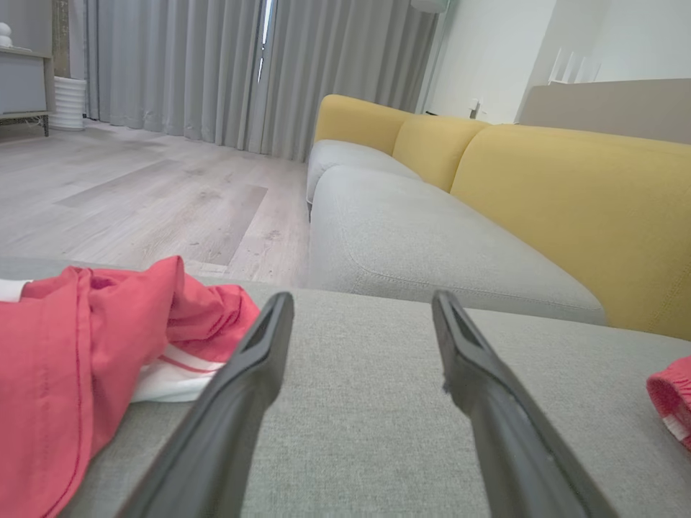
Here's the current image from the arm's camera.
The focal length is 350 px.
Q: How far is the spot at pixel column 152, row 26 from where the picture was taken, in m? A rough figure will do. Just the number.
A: 3.00
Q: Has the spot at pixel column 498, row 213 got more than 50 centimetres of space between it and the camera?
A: Yes
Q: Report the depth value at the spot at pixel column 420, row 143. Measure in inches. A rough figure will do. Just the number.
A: 82
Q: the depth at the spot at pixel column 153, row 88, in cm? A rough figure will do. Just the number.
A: 317
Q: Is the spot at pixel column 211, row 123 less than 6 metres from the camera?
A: Yes
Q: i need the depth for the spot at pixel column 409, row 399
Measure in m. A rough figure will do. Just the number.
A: 0.24
